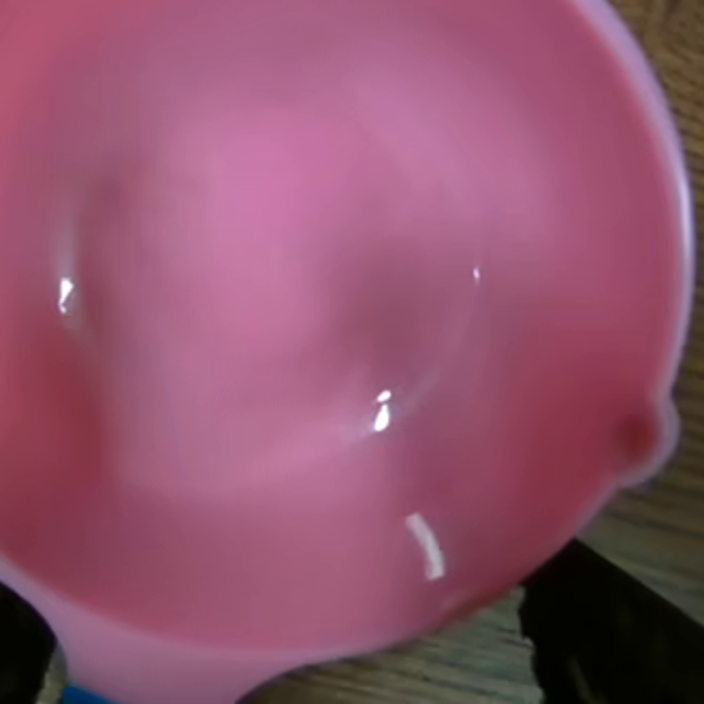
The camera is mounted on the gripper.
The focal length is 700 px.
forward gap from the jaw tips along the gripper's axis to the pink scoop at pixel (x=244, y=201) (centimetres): 2
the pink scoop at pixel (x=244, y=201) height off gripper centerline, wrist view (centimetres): 5 up
